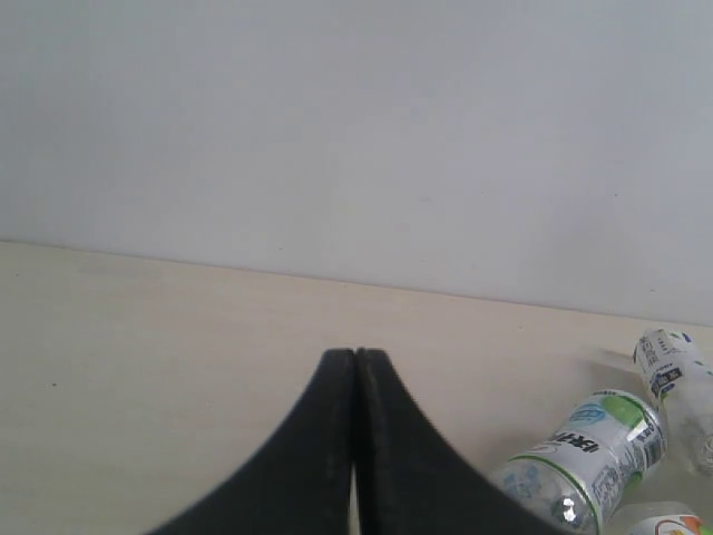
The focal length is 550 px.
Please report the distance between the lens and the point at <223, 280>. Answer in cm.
66.9

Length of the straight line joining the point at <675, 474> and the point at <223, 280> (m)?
0.497

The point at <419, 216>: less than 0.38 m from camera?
No

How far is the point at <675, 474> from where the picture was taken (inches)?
18.1

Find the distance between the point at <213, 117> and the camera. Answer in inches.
24.2

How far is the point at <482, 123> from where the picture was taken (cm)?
63.0

